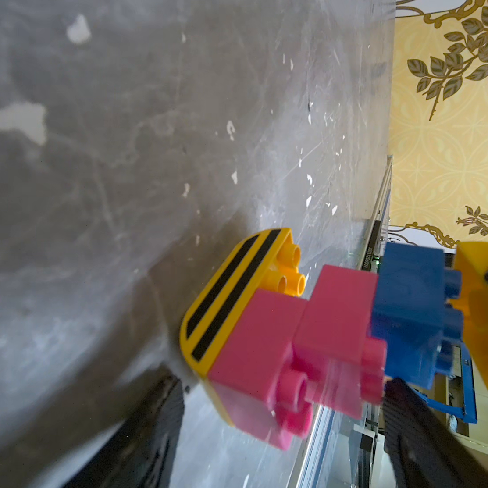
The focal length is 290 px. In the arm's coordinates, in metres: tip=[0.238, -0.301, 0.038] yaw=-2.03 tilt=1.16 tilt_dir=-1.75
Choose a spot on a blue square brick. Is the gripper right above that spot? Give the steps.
Blue square brick: pixel (410, 309)
Spot straight below the gripper: (277, 393)
Gap right in the image ≈ 0.014 m
Gap up in the image ≈ 0.029 m
Image right, in the arm's axes = (cos(yaw), sin(yaw)) = (cos(-2.03), sin(-2.03)) = (-0.443, -0.896)
Image up, in the arm's axes = (-sin(yaw), cos(yaw)) = (0.896, -0.443)
Move = gap right · image right + gap up · image up = 0.014 · (-0.443, -0.896) + 0.029 · (0.896, -0.443) = (0.020, -0.025) m
Target = tip + move = (0.238, -0.301) + (0.020, -0.025) = (0.258, -0.326) m
Distance to move = √(0.020² + (-0.025)²) = 0.032 m
Lined up (within 0.02 m)? 0.032 ≥ 0.02, so no
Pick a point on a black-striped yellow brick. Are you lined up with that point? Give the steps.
Black-striped yellow brick: pixel (233, 287)
Spot straight below the gripper: (277, 393)
Gap right in the image ≈ 0.006 m (as if seen from straight overhead; perspective puts the point's pixel left of the landing spot)
Gap up in the image ≈ 0.029 m
Image right, in the arm's axes = (cos(yaw), sin(yaw)) = (cos(-2.03), sin(-2.03)) = (-0.443, -0.896)
Image up, in the arm's axes = (-sin(yaw), cos(yaw)) = (0.896, -0.443)
Move = gap right · image right + gap up · image up = 0.006 · (-0.443, -0.896) + 0.029 · (0.896, -0.443) = (0.023, -0.018) m
Target = tip + move = (0.238, -0.301) + (0.023, -0.018) = (0.261, -0.319) m
Distance to move = √(0.023² + (-0.018)²) = 0.029 m
Lined up (within 0.02 m)? 0.029 ≥ 0.02, so no
